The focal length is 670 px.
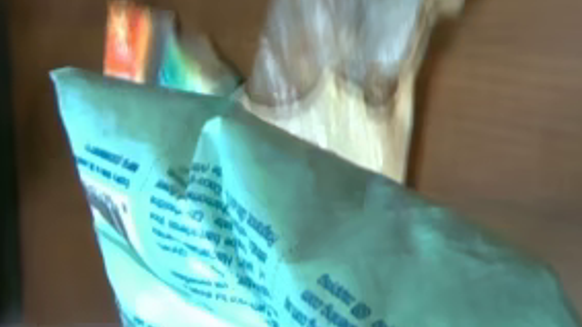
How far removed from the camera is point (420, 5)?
1.076 feet

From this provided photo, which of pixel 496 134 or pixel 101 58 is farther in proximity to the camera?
pixel 101 58

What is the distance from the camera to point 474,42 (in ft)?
1.110

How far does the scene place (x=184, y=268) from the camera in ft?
0.355

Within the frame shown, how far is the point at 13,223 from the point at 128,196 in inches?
24.51

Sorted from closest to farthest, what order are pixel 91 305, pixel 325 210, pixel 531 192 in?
pixel 325 210 → pixel 531 192 → pixel 91 305

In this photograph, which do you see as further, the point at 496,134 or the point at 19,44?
the point at 19,44

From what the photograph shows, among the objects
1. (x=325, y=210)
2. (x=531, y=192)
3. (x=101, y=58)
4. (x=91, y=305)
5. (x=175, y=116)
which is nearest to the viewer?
(x=325, y=210)

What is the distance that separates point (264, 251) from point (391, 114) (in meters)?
0.270

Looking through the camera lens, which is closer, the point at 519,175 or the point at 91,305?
the point at 519,175

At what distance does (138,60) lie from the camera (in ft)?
1.616

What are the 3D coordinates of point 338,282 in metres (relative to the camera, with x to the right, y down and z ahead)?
(0.006, 0.014, 0.080)

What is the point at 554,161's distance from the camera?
31.3cm

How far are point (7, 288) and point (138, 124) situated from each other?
0.636 meters

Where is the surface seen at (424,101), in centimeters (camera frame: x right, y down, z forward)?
(7.4, -3.4, 36.3)

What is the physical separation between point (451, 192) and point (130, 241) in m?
0.264

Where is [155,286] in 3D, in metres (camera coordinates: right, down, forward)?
(-0.021, 0.020, 0.115)

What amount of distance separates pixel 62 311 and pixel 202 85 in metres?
0.319

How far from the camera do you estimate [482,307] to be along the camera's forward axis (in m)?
0.073

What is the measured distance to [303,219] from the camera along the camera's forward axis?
9.0 centimetres

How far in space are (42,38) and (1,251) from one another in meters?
0.206

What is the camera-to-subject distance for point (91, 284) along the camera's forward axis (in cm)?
61.4

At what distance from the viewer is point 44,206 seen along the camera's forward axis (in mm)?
659
